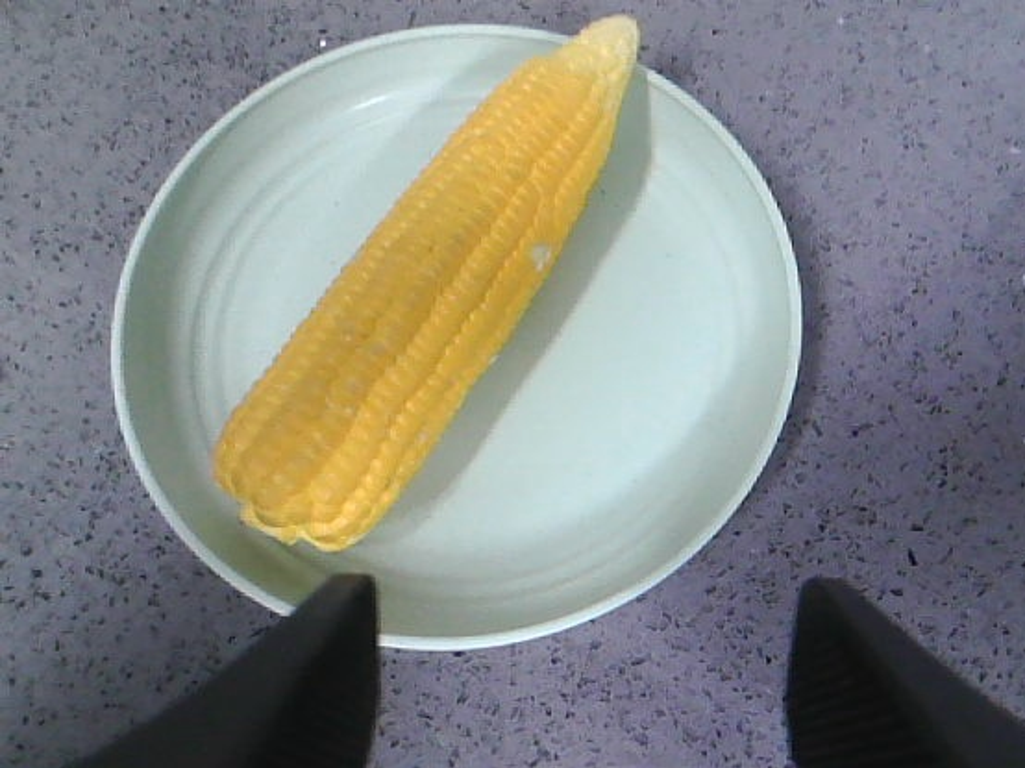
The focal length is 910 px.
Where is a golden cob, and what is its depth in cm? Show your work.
Location: (356, 402)
Endpoints: (378, 224), (514, 328)
Size in the image = √((514 - 378)² + (328 - 224)²) = 171 px
Actual size ≈ 4.5 cm
Distance from the camera = focal length × actual size / size in the image = 910 × 4.5 / 171 = 23.9 cm
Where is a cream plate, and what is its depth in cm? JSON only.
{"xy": [618, 430], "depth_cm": 27.3}
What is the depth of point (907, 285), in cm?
29.5
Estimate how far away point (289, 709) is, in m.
0.085
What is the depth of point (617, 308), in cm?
28.6
